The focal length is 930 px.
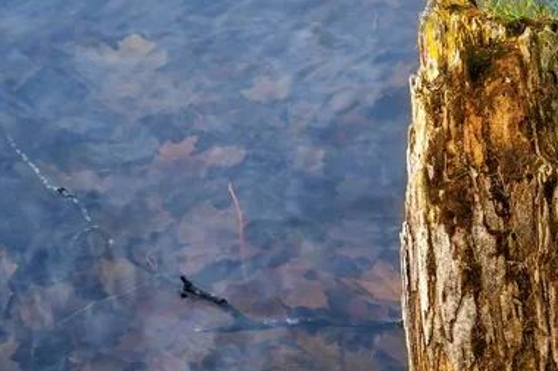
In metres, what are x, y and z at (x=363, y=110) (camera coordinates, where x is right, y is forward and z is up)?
(0.44, 4.84, 0.39)

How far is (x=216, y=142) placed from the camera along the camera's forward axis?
15.4 feet

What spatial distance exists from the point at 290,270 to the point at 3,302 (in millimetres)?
1207

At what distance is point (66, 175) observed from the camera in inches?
180

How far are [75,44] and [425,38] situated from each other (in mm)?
3492

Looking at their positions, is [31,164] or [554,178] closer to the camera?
[554,178]

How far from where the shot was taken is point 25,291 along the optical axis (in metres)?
4.04

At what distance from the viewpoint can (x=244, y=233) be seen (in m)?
4.25

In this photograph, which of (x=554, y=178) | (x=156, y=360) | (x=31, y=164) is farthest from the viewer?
(x=31, y=164)

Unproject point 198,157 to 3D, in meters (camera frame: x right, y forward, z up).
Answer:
(-0.39, 4.62, 0.14)

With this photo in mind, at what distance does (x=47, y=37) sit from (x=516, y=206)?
3.97 m

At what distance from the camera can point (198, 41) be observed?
17.4 ft

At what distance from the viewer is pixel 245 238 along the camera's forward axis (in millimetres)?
4229

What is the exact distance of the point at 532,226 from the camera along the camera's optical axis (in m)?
1.95

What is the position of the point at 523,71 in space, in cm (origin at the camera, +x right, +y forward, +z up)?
(54, 201, 25)

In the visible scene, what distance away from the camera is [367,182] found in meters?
4.48

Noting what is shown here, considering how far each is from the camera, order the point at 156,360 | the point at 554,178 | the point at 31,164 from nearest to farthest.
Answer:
the point at 554,178 → the point at 156,360 → the point at 31,164

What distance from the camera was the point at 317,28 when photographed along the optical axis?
5.31 m

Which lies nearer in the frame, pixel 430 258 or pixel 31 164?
pixel 430 258

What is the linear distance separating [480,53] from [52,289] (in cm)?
255

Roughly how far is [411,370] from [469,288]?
1.11 ft

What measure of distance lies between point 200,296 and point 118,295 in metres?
0.35

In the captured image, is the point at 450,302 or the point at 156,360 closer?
the point at 450,302
